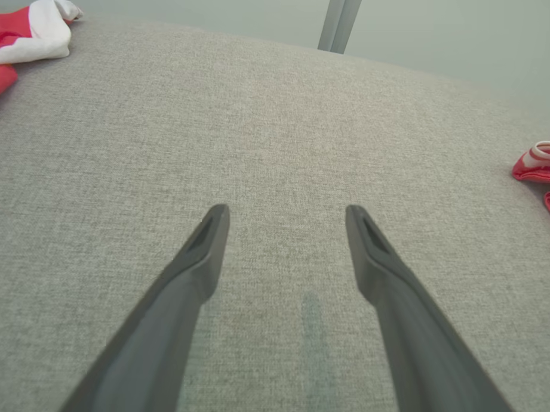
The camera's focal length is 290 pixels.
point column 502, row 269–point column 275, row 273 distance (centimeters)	13
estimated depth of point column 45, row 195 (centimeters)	14
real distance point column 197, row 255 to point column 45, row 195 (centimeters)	11
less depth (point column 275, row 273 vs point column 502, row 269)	point column 275, row 273
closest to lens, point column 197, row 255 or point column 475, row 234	point column 197, row 255
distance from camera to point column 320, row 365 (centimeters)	12
